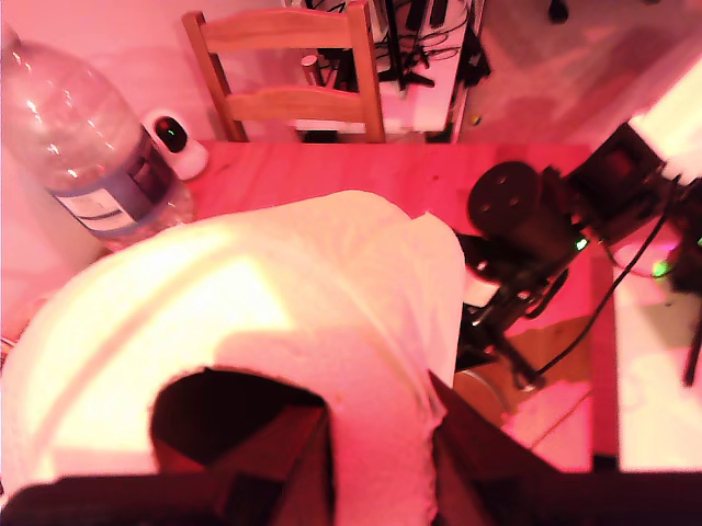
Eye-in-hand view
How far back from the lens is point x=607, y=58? 1.855 m or so.
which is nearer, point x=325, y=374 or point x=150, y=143 It's point x=325, y=374.
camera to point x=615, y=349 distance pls 0.559 m.
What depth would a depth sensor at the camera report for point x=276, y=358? About 0.097 m from the camera.
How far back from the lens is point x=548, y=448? 0.515 m, roughly.
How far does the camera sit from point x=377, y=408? It's about 0.099 m away.
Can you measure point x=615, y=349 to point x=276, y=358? I get 0.558 m.
